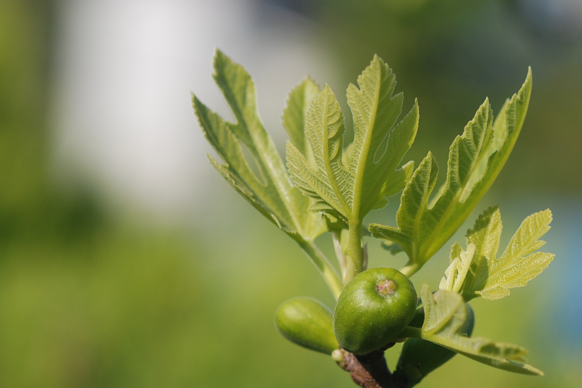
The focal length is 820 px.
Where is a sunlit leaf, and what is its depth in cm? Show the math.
Position in the image: (458, 184)
Endpoints: (402, 246), (531, 81)
Span in the image = √((531 − 402)² + (246 − 81)²) = 209 px
Actual span ≈ 4.4 cm
Distance = focal length × actual span / span in the image = 820 × 4.4 / 209 = 17.3 cm
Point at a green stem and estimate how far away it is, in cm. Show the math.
Position in the image: (322, 267)
Endpoints: (303, 239), (340, 292)
Span in the image = √((340 − 303)² + (292 − 239)²) = 65 px
Actual span ≈ 1.5 cm
Distance = focal length × actual span / span in the image = 820 × 1.5 / 65 = 18.9 cm
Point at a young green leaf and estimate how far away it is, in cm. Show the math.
Position in the image: (265, 158)
Endpoints: (213, 58), (335, 294)
Span in the image = √((335 − 213)² + (294 − 58)²) = 266 px
Actual span ≈ 6.4 cm
Distance = focal length × actual span / span in the image = 820 × 6.4 / 266 = 19.7 cm
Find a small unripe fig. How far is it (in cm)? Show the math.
Position in the image: (373, 310)
Endpoints: (340, 346), (404, 275)
Span in the image = √((404 − 340)² + (346 − 275)²) = 96 px
Actual span ≈ 1.9 cm
Distance = focal length × actual span / span in the image = 820 × 1.9 / 96 = 16.2 cm
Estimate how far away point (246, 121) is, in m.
0.203
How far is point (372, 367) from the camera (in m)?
0.180
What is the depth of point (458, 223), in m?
0.179
